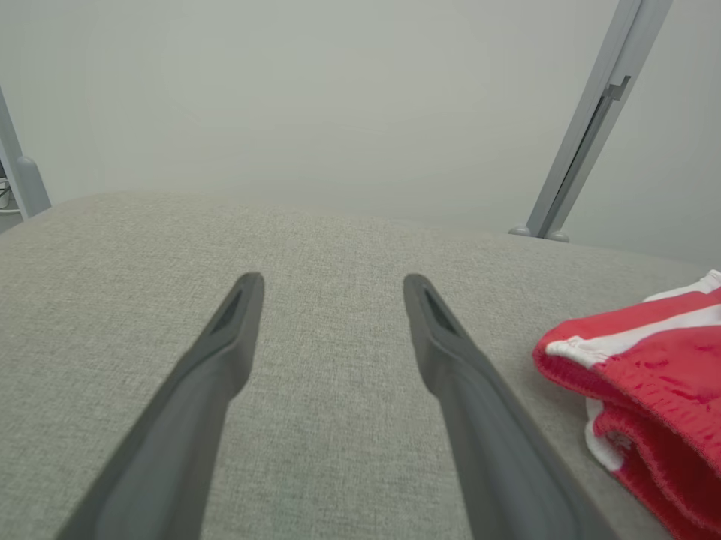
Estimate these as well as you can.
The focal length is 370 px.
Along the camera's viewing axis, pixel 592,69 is 530 mm out.
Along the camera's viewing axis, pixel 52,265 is 259 mm out.
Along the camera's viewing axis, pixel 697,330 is 197 mm out.
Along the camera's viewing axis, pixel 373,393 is 194 mm out.
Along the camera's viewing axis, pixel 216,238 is 308 mm out.
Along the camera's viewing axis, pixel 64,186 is 710 mm out.
